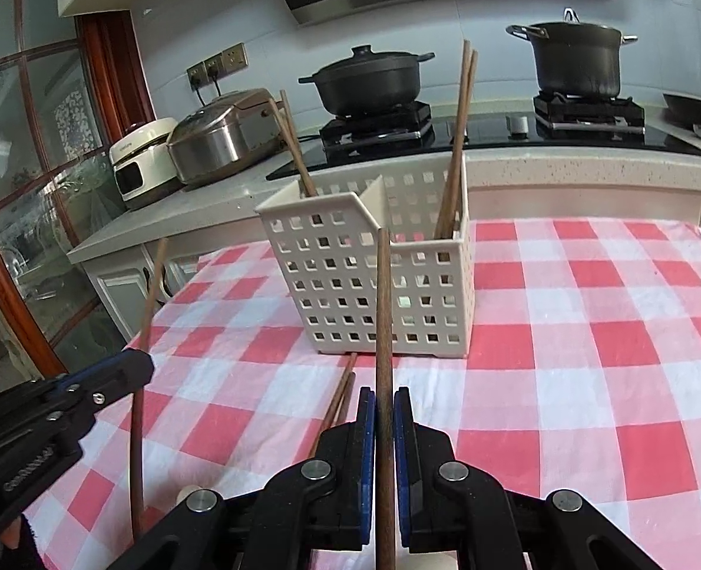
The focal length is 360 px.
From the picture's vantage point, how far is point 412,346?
0.29 m

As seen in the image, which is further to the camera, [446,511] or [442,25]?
[442,25]

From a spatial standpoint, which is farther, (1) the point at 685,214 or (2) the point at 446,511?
(1) the point at 685,214

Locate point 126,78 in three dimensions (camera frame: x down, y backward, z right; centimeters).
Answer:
(-83.3, -107.8, -90.7)

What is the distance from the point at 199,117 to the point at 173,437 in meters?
0.78

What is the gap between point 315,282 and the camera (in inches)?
11.35

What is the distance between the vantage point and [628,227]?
15.45 inches

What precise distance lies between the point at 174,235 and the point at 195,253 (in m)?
0.06

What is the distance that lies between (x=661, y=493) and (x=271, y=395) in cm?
30.7

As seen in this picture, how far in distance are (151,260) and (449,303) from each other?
774 millimetres

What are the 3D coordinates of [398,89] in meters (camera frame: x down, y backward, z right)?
(-0.399, -0.659, 0.089)

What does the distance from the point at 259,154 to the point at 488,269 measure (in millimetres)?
728

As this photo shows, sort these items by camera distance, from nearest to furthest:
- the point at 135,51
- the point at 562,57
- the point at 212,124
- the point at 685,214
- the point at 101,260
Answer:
the point at 685,214 < the point at 562,57 < the point at 212,124 < the point at 101,260 < the point at 135,51

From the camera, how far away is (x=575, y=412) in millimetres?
204

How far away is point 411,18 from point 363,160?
2.027 feet

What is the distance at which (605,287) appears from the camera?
0.997 ft

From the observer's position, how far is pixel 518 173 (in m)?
0.44

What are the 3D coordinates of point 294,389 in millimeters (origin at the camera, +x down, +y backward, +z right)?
(89, -303, -49)

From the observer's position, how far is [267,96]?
916 mm

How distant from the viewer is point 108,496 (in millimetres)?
232

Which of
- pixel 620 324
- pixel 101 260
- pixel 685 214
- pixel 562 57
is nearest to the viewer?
pixel 620 324

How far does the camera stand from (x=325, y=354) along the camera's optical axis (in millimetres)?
332

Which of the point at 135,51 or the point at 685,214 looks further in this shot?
the point at 135,51
